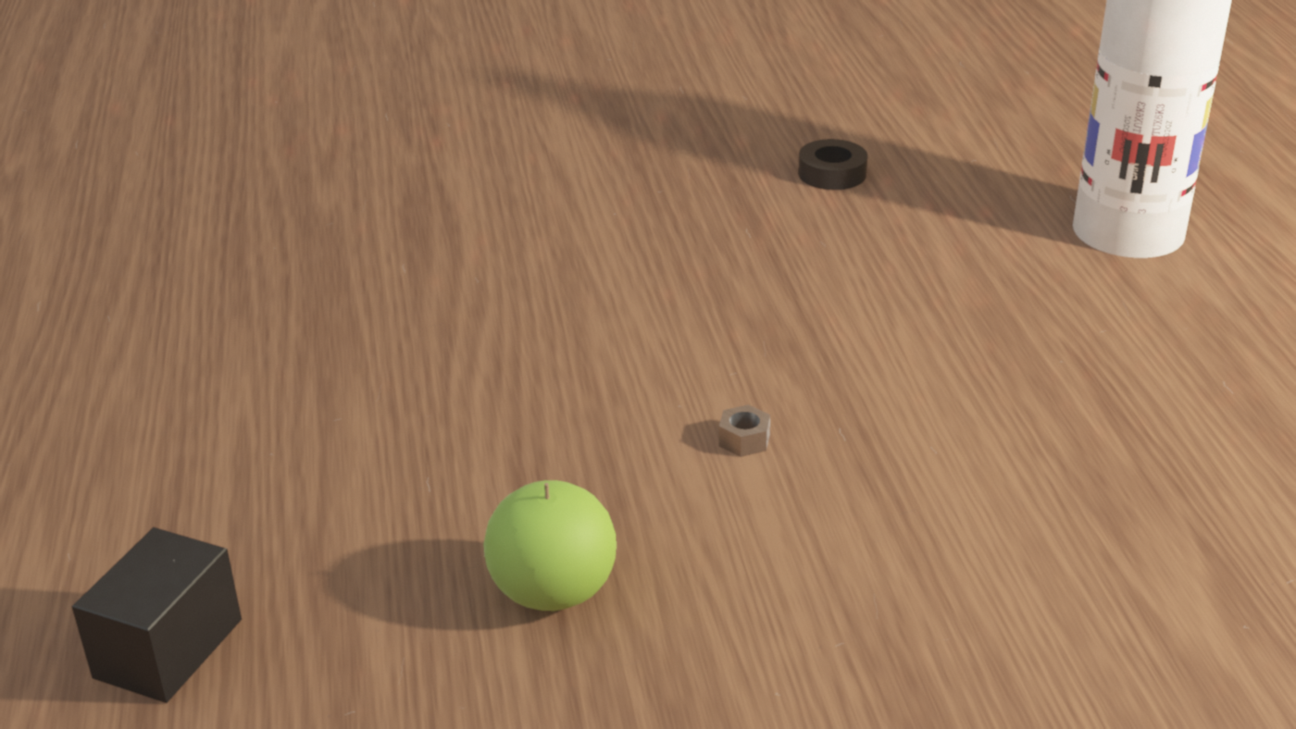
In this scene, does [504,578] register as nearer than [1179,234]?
Yes

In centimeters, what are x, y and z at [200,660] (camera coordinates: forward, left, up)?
(93.8, 25.5, -16.9)

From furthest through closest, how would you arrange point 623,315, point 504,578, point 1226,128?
point 1226,128, point 623,315, point 504,578

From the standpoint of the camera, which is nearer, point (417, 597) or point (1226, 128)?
point (417, 597)

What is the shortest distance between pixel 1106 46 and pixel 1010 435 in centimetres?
32.9

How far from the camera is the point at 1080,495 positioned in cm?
105.7

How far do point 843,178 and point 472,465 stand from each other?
47.1 centimetres

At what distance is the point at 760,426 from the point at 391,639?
288mm

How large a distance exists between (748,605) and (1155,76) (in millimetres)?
532

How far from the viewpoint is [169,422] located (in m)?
1.136

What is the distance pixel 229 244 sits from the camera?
4.388 ft

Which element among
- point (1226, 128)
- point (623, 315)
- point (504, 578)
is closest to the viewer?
point (504, 578)

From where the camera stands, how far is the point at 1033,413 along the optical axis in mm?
1130

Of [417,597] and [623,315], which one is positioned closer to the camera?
[417,597]

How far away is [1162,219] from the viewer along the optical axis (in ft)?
4.209

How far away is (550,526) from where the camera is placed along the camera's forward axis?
93.4cm

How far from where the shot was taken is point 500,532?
94.3 cm

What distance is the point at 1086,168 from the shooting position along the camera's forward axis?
1.298 meters

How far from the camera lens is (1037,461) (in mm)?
1087

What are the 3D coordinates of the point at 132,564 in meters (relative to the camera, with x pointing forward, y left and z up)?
(0.928, 0.290, -0.113)

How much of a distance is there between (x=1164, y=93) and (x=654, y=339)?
42.0 centimetres

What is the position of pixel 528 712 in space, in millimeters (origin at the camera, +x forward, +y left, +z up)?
(907, 66, -192)

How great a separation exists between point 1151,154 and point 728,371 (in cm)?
37.1
